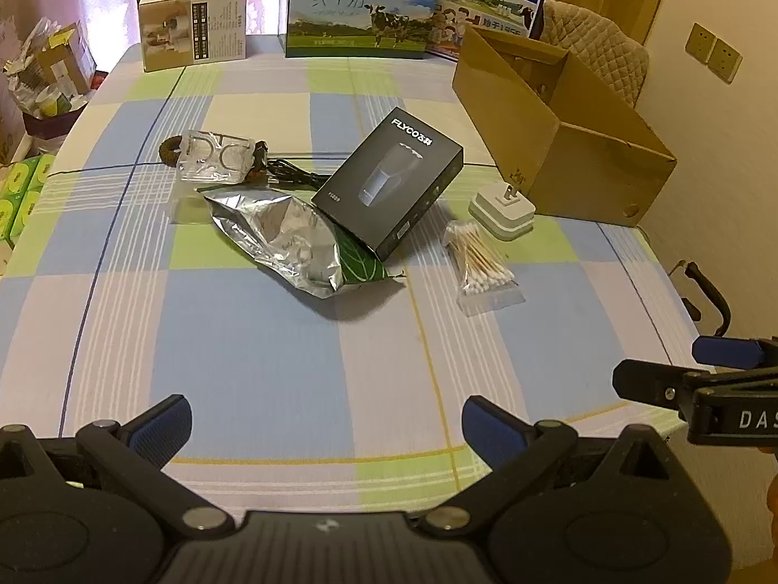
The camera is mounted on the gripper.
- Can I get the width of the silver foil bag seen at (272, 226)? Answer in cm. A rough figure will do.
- 6 cm
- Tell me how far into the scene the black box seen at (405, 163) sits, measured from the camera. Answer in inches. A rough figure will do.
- 14 in
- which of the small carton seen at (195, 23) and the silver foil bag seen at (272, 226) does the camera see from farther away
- the small carton
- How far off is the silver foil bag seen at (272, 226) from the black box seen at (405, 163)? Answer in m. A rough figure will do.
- 0.13 m
